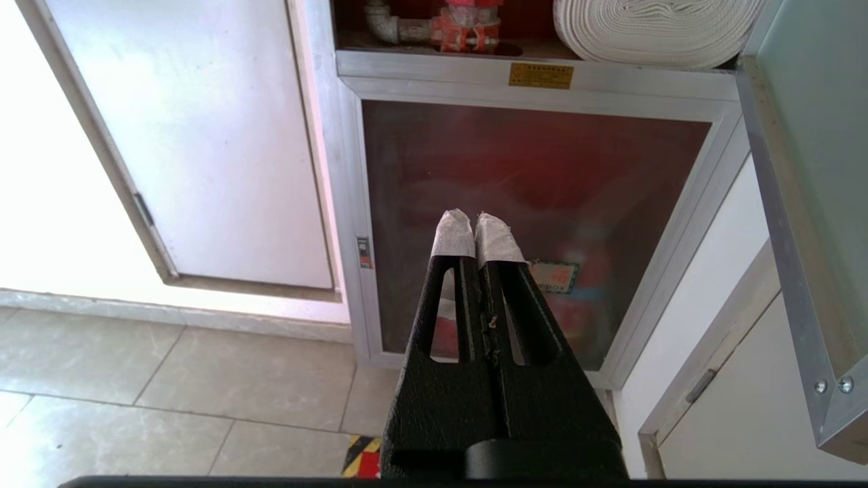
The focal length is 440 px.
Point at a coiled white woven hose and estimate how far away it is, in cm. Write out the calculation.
Pixel: (670, 32)
Endpoints: (558, 34), (748, 34)
Size in the image = 748 − 558 = 190 px
True size ≈ 26.5 cm
Depth = focal length × true size / size in the image = 440 × 26.5 / 190 = 61.4 cm
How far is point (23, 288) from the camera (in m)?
1.45
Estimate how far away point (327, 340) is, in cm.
144.4
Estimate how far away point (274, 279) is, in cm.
134.8
